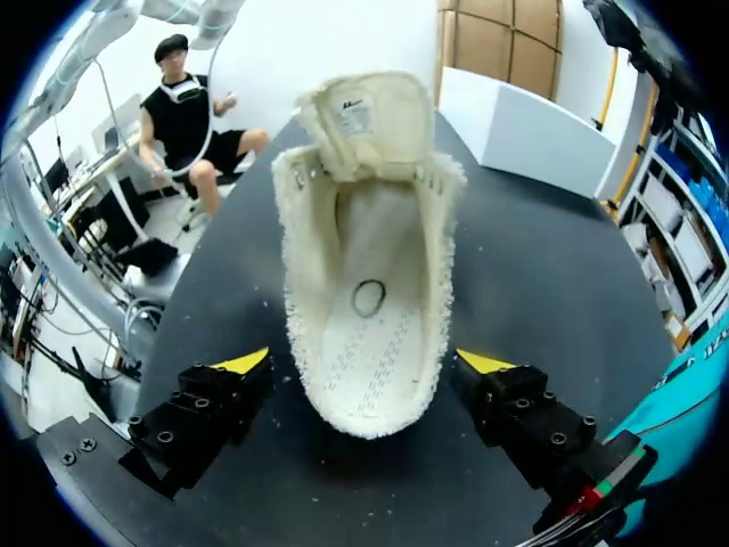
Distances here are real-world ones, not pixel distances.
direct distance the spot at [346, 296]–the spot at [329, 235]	4 cm
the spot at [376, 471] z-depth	10 cm
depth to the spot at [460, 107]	39 cm
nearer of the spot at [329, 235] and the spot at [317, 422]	the spot at [317, 422]
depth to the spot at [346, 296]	16 cm
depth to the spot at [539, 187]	30 cm
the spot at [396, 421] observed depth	8 cm
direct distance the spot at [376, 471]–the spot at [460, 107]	57 cm
